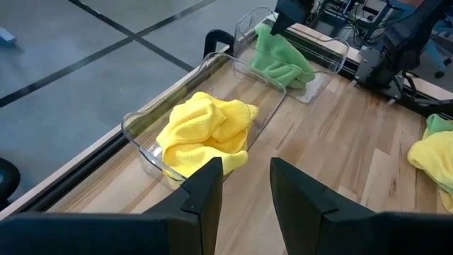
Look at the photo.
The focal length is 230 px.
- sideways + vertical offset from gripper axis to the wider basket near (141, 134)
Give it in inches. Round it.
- 7 inches to the left, 4 inches down.
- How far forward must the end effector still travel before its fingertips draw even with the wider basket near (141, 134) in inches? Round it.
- Roughly 12 inches.
